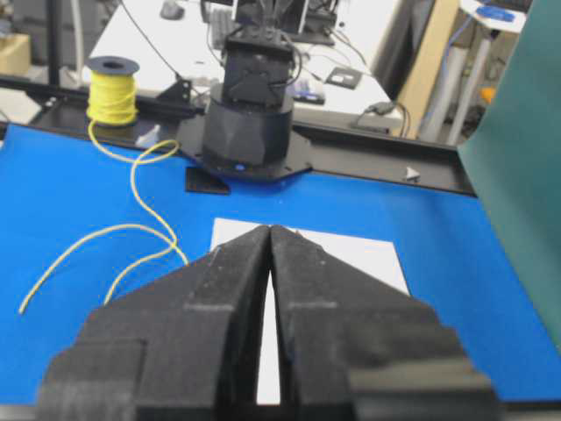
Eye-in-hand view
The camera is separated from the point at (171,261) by 24 inches.
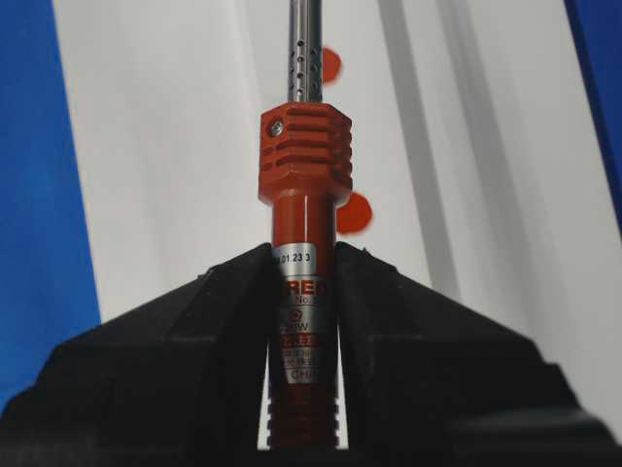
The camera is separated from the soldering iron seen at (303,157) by 6 inches.
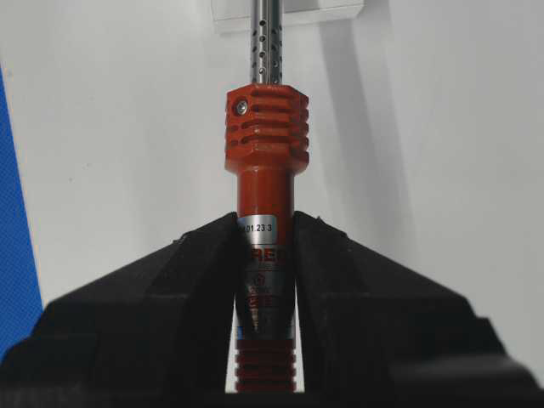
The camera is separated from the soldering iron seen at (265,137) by 6 inches.
